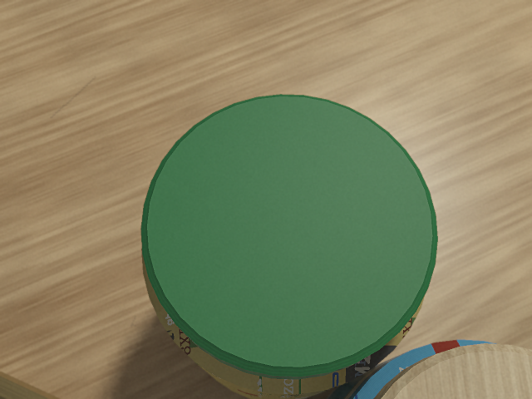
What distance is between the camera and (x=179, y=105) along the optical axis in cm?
28.8

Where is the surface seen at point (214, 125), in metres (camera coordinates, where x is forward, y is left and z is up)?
(0.152, 0.014, 0.020)

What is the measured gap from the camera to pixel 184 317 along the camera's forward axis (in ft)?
0.437

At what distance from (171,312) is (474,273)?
17.1 cm

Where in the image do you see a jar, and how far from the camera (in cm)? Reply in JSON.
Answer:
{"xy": [288, 244], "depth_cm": 14.0}

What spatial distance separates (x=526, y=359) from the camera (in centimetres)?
13.6

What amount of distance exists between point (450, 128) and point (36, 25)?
0.228 metres

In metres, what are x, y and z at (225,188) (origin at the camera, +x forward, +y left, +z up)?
(0.145, 0.011, 0.003)

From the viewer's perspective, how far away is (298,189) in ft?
0.477

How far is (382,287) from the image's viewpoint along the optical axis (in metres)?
0.136

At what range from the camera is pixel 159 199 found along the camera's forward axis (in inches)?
5.67

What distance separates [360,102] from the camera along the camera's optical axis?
28.9cm

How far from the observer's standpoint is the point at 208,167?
5.80 inches

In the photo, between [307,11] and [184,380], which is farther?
[307,11]

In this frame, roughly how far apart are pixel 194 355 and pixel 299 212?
4.7cm

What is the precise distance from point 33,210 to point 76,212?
0.020 m

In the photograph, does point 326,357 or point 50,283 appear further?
point 50,283

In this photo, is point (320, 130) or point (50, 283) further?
point (50, 283)
